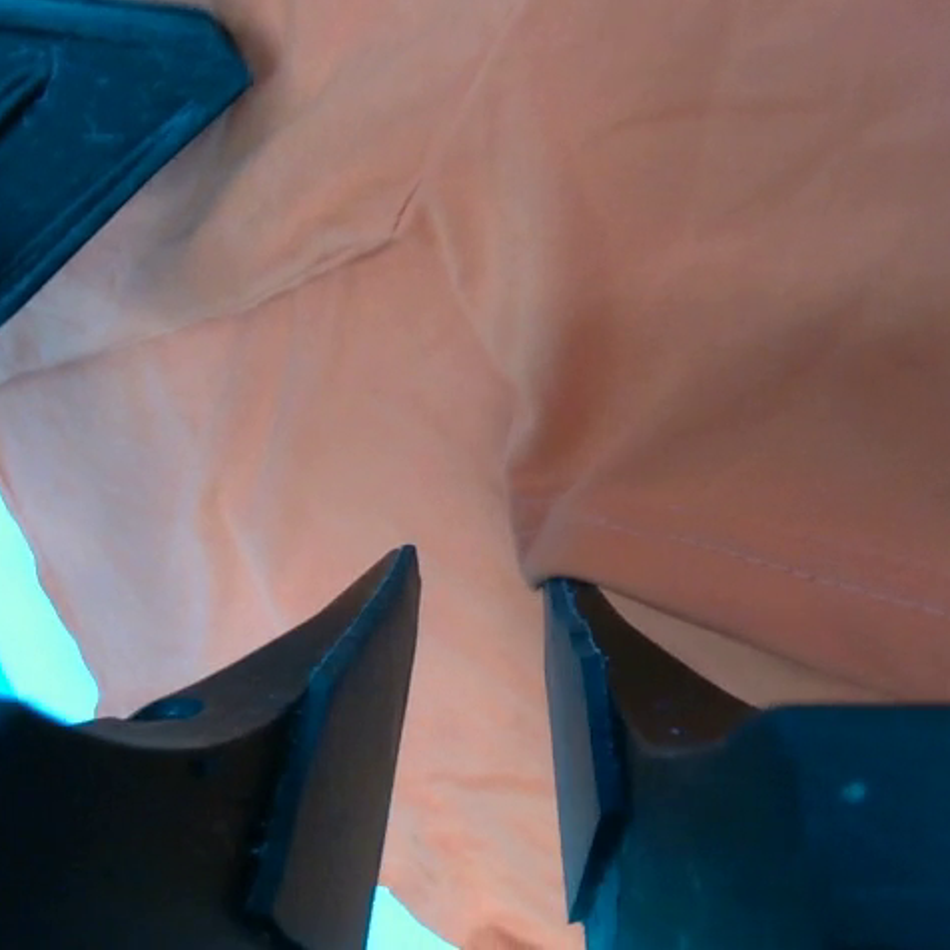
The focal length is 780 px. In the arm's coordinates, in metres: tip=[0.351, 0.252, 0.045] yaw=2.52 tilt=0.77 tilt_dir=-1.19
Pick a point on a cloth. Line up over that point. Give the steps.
Cloth: at (719, 306)
Spot straight below the gripper: (525, 540)
Offset right in the picture: about 0.029 m
Offset up in the picture: about 0.050 m
Picture right, in the arm's axes = (cos(yaw), sin(yaw)) = (cos(2.52), sin(2.52)) = (-0.813, 0.582)
Picture up, in the arm's axes = (-sin(yaw), cos(yaw)) = (-0.582, -0.813)
Move = offset right * picture right + offset up * picture up = 0.029 * (-0.813, 0.582) + 0.050 * (-0.582, -0.813) = (-0.053, -0.024) m
Goal = tip + move = (0.351, 0.252) + (-0.053, -0.024) = (0.298, 0.228) m
Length of the move = sqrt((-0.053)^2 + (-0.024)^2) = 0.058 m
Lined up to begin with (within 0.02 m)? 0.058 >= 0.02, so no
